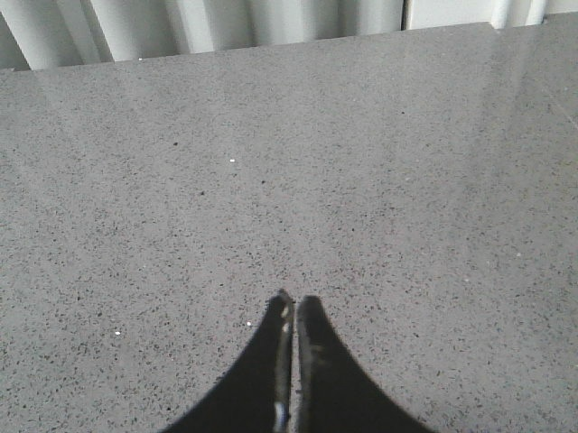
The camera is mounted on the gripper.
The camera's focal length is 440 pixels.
Prompt: Any idea how far the surface at (x=507, y=280) is from the surface at (x=229, y=113)? Roughly is fine.
Response: 34 cm.

Prompt: Find the distance between the surface at (x=282, y=239) and the camera. Roughly is fine.
Response: 38 cm.

Prompt: the depth at the surface at (x=229, y=113)? Roughly is fine.
Response: 52 cm.

Prompt: The surface at (x=507, y=280) vs the surface at (x=163, y=41), which is nearer the lens?
Response: The surface at (x=507, y=280).

Prompt: Can you tell how far the surface at (x=338, y=251) is from the camera? Roughly is fine.
Response: 36 cm.

Prompt: Between the surface at (x=311, y=411) and the surface at (x=169, y=54), how much farther out is the latter? Roughly is fine.
Response: 59 cm.

